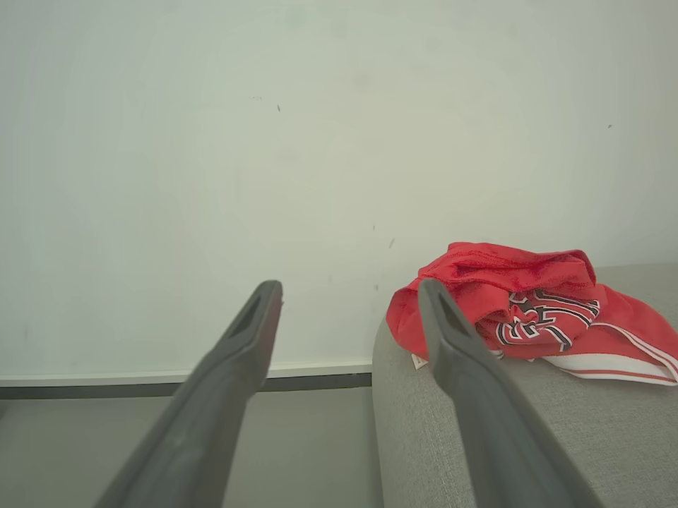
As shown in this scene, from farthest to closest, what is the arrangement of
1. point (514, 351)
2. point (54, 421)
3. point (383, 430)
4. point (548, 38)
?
point (54, 421)
point (548, 38)
point (383, 430)
point (514, 351)

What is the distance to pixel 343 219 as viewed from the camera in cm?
63.1

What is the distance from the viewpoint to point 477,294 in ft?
0.975

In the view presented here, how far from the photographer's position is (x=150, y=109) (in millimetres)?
585

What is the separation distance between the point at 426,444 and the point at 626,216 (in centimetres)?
60.6

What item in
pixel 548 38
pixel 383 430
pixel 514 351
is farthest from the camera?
pixel 548 38

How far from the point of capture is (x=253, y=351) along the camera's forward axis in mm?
85

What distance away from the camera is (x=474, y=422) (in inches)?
2.57

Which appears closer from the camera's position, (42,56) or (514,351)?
(514,351)

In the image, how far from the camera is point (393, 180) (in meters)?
0.604

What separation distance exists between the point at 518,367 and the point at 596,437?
0.294 ft

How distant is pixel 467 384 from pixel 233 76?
0.610 m

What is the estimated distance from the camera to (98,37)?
21.67 inches

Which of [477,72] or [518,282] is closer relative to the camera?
[518,282]

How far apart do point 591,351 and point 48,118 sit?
83.5cm

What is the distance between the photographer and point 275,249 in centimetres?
65.6

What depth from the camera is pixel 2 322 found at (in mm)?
731

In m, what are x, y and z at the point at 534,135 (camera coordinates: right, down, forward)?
(0.332, -0.202, 0.567)

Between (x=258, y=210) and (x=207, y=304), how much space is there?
0.227m

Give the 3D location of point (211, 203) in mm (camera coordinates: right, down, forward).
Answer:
(-227, -89, 633)

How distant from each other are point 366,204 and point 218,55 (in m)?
0.325

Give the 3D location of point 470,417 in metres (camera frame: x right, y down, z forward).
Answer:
(0.028, 0.035, 0.068)
